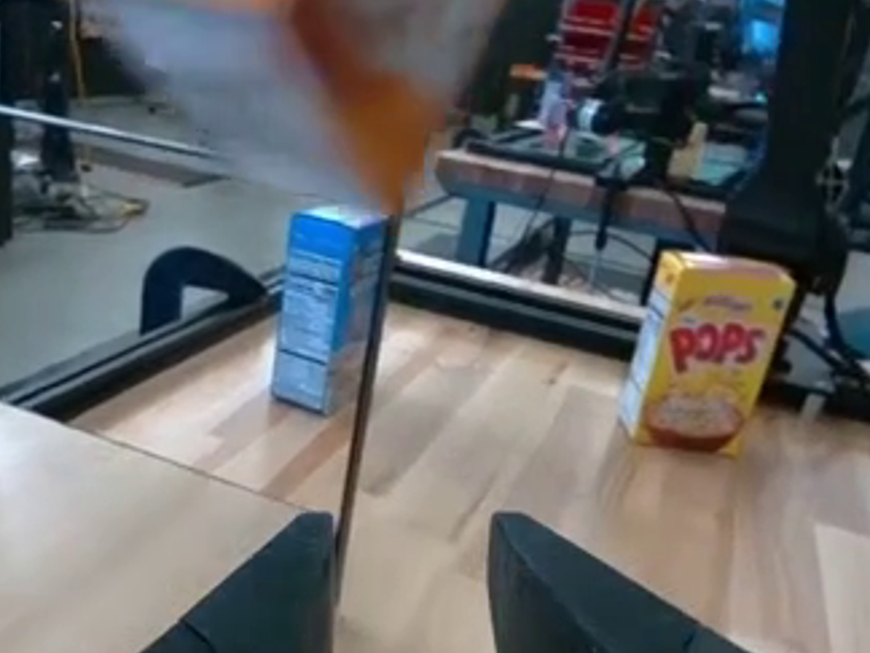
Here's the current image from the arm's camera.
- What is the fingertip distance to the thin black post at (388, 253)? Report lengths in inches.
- approx 8.6 inches
